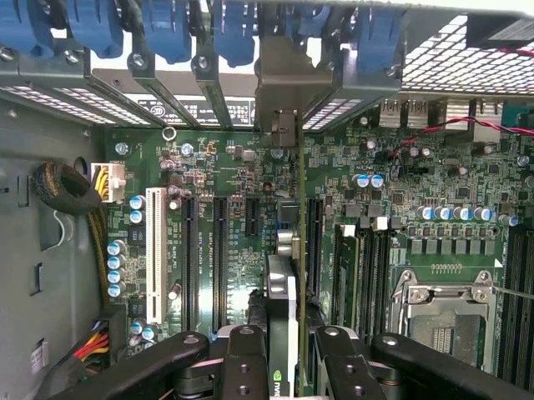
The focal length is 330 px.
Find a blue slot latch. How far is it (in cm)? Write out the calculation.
Pixel: (167, 32)
Edges: (145, 33), (188, 29)
Size in pixels = sqrt((188 - 145)^2 + (33 - 29)^2) = 43 px
Physical size: about 1.2 cm
Depth = focal length * physical size / size in pixels = 330 * 1.2 / 43 = 9.2 cm
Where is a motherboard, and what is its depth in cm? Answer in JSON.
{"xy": [242, 175], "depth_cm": 21.5}
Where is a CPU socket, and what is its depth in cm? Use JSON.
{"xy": [442, 317], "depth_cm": 22.8}
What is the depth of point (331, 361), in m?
0.09
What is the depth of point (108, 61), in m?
0.10
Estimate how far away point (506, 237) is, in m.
0.23
